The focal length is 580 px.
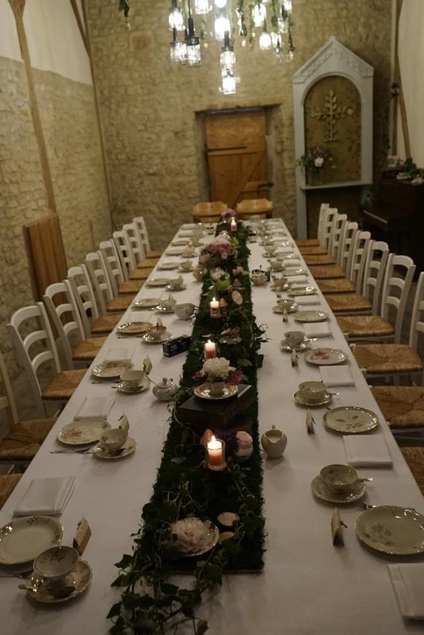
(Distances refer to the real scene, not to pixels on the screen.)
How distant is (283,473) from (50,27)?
23.6 ft

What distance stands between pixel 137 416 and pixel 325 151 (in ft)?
26.0

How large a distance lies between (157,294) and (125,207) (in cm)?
580

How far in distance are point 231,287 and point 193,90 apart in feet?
21.8

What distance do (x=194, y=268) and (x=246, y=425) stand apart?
3.28m

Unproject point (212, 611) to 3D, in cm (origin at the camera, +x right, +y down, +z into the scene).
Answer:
(0, 76, 150)

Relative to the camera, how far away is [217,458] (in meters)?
1.92

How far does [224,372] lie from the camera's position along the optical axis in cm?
222

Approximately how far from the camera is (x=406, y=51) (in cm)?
853

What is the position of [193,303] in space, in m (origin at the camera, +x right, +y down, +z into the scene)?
(-0.14, -0.11, 4.33)

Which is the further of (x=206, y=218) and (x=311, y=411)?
(x=206, y=218)

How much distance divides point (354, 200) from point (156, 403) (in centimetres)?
808

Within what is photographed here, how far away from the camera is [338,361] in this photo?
9.79 ft

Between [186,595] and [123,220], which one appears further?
[123,220]

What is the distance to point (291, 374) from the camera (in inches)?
114

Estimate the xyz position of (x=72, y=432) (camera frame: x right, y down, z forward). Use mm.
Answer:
(-596, 492, 2458)

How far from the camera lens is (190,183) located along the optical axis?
9.93 metres

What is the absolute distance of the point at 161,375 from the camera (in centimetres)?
299

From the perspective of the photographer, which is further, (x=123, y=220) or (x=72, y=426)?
(x=123, y=220)

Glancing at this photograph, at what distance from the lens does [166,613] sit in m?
1.47

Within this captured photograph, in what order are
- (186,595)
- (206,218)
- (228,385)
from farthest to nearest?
(206,218), (228,385), (186,595)

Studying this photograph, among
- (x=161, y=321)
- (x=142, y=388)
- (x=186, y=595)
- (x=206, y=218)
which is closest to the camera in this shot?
(x=186, y=595)

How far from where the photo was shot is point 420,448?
2.65 m
